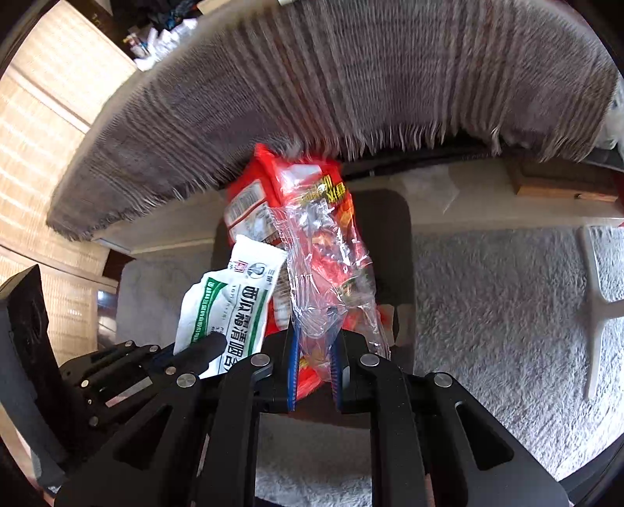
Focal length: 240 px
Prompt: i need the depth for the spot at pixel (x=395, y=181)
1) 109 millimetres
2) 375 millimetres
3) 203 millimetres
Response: 2

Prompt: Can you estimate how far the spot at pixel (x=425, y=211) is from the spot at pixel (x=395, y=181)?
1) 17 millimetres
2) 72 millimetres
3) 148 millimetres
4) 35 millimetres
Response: 2

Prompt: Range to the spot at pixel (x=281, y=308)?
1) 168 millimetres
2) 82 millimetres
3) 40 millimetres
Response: 1

